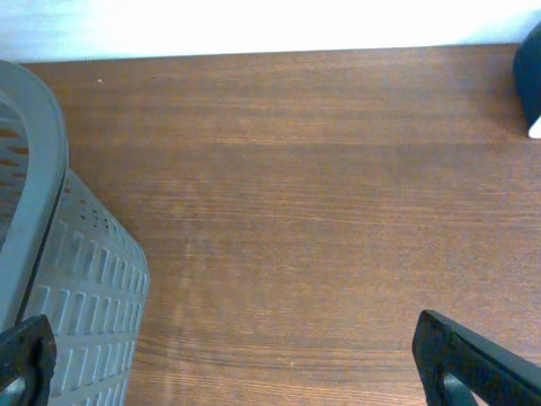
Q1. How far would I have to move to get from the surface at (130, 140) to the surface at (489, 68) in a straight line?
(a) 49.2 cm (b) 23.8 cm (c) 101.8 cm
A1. (a)

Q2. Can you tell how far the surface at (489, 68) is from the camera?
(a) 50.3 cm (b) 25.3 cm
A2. (a)

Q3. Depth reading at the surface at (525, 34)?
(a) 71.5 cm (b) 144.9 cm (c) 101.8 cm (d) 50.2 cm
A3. (d)

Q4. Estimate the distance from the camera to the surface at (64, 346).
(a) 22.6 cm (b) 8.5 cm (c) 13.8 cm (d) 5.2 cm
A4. (a)

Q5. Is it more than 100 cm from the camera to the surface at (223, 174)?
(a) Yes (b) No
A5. (b)

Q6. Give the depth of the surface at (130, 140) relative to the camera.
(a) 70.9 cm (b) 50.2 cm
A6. (b)

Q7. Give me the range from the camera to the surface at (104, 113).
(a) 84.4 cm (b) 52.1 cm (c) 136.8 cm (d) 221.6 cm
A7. (b)

